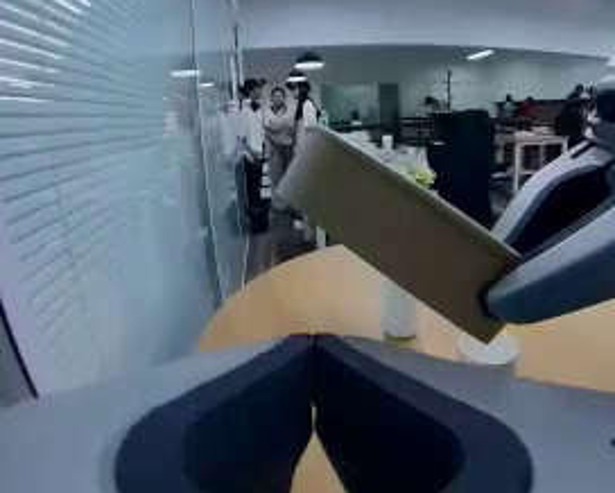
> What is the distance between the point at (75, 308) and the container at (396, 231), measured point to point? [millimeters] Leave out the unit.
480
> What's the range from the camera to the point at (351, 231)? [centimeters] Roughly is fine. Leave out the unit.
17
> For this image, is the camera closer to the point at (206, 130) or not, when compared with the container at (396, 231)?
No
